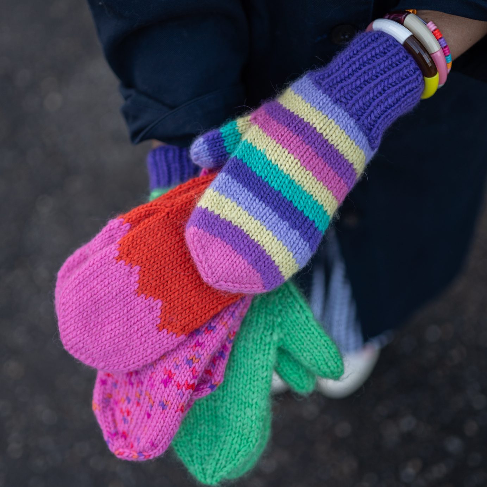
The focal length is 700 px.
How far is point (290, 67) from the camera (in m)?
0.679
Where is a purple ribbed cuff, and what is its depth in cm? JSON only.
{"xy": [372, 82], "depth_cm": 57.3}
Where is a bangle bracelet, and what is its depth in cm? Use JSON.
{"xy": [412, 50], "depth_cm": 57.9}
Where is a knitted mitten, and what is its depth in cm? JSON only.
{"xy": [298, 166], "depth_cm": 56.8}
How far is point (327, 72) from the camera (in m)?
0.579
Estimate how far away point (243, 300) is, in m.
0.624
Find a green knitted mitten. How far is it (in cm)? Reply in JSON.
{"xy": [248, 386], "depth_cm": 62.9}
